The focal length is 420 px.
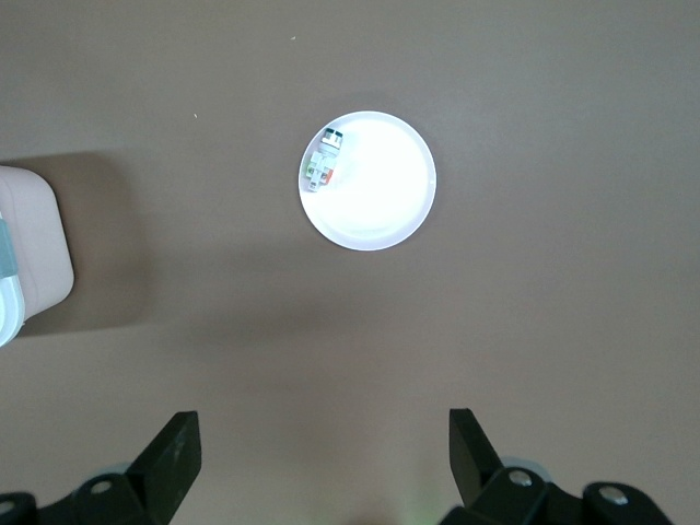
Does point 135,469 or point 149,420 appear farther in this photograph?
point 149,420

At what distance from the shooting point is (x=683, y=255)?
1.946 ft

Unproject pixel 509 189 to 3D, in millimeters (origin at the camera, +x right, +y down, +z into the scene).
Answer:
(217, -103, 585)

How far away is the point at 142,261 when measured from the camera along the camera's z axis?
0.62m

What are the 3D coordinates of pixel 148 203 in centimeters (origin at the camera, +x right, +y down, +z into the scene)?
(-29.2, -8.6, 60.3)

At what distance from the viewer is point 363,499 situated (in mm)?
680

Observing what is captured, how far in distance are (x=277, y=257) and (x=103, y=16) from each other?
1.296 feet

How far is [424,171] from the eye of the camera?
579mm

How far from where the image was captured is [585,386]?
63.4cm

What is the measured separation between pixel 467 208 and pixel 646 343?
338 millimetres

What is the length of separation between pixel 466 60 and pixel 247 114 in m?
0.30

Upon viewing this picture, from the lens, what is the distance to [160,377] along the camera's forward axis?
0.65 metres

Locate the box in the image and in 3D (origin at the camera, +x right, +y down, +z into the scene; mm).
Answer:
(33,246), at (-400, -22, 525)

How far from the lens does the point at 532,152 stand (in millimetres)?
574

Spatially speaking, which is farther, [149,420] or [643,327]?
[149,420]

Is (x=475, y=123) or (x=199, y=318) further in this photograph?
(x=199, y=318)

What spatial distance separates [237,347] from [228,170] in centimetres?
26.2

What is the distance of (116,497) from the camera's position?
0.327 feet
